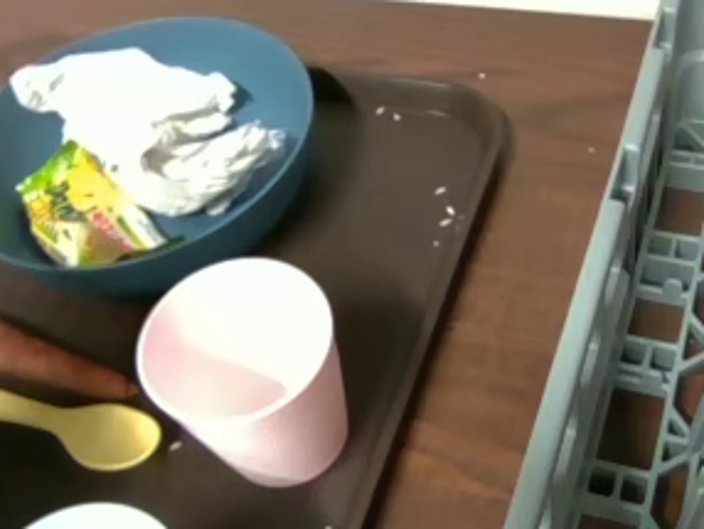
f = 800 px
Prompt: Which one's nearer, the pink cup at [237, 353] or the black tray at [407, 136]?
Response: When the pink cup at [237, 353] and the black tray at [407, 136] are compared by distance to the camera, the closer is the pink cup.

Prompt: The pink cup at [237, 353]: how wide?
Response: The real-world width of the pink cup at [237, 353] is close to 3.8 inches.

